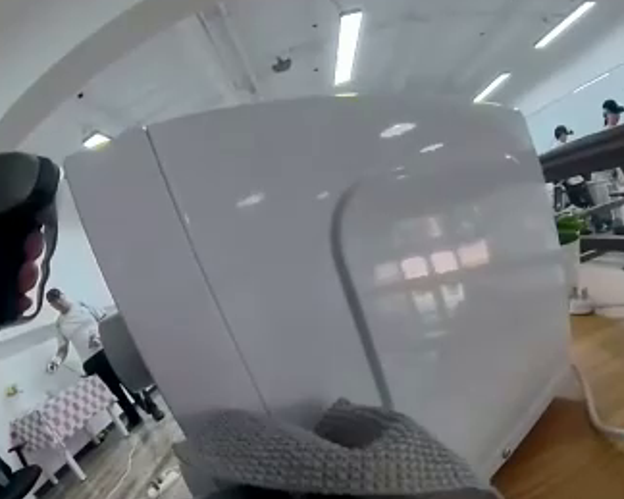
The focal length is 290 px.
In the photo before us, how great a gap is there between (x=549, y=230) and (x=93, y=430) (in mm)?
3983

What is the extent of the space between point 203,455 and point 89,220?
0.084m

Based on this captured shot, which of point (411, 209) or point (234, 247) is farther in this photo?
point (411, 209)

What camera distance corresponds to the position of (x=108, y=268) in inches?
3.12

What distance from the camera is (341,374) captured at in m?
0.103

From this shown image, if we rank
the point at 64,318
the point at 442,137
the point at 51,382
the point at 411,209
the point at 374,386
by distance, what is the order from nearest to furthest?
the point at 374,386, the point at 411,209, the point at 442,137, the point at 51,382, the point at 64,318

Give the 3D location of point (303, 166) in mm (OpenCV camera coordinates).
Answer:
(-3, -31, 114)

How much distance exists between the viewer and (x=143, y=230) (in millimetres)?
85

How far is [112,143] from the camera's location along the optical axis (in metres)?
0.086

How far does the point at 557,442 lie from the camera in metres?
0.157

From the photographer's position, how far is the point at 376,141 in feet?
0.440

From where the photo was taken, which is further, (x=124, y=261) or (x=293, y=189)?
(x=293, y=189)

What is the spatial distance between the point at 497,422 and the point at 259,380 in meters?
0.165

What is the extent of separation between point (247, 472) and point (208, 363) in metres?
0.037

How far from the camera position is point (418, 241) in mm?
134

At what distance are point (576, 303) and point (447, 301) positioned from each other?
39.2cm

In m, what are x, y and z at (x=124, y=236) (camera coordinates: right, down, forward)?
(-0.057, -0.007, 0.083)

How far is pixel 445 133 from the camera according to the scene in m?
0.161

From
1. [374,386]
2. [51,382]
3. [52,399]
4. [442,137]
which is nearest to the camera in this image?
[374,386]

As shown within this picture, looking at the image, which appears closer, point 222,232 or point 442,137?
point 222,232

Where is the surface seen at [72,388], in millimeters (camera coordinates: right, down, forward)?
(-2372, 1180, 2131)

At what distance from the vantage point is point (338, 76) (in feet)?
11.384

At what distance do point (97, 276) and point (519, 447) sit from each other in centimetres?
475.5
